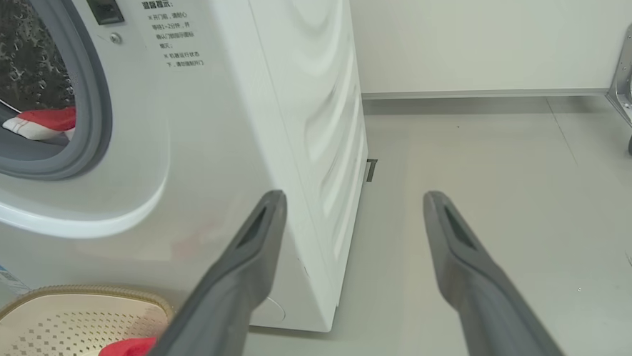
Point (181, 289) sits 48.4 cm from the camera.
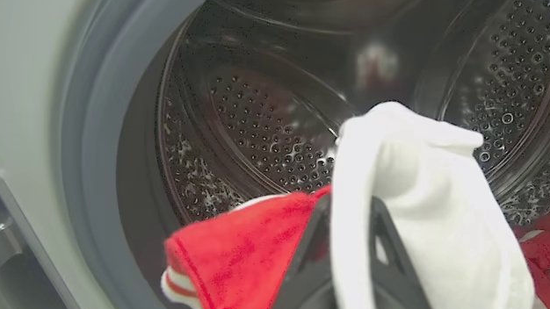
Point (47, 187) sits 22.0 cm from the camera.
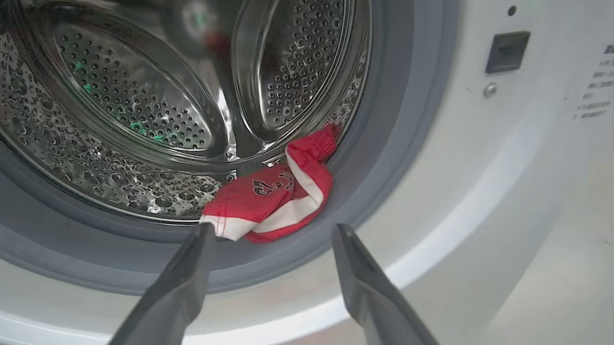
Point (512, 65) sits 17.3 cm from the camera.
